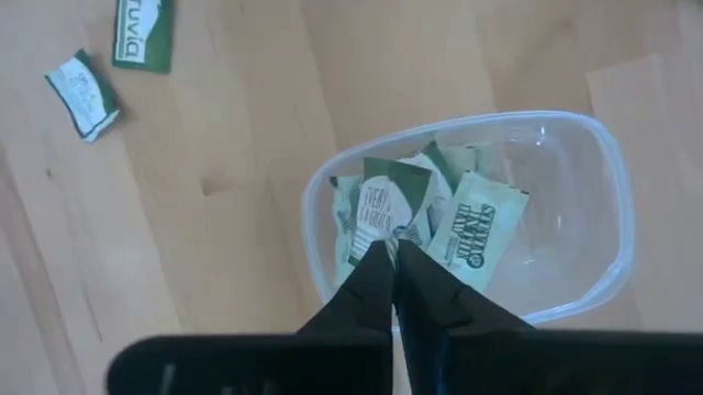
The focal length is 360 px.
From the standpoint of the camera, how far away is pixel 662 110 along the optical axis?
187 mm

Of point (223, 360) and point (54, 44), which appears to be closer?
point (223, 360)

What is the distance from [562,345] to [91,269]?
30.9 cm

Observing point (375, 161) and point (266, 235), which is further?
point (266, 235)

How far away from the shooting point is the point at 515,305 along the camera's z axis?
0.21 metres

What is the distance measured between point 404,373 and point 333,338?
0.22 meters

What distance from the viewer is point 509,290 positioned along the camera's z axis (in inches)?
8.39

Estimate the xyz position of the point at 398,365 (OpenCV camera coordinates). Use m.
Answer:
(0.030, 0.109, 0.231)

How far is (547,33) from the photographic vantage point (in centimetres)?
19.2

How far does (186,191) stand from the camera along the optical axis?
238 mm

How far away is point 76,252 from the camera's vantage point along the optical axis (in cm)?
25.8

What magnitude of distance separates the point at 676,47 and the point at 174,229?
31.2cm

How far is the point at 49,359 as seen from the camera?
27.6 centimetres

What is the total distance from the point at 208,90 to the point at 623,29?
0.24 m

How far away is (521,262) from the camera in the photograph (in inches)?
8.26

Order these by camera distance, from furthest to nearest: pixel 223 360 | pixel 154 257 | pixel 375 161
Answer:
pixel 154 257 → pixel 375 161 → pixel 223 360

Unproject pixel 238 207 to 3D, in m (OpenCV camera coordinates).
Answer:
(-0.074, 0.007, 0.234)
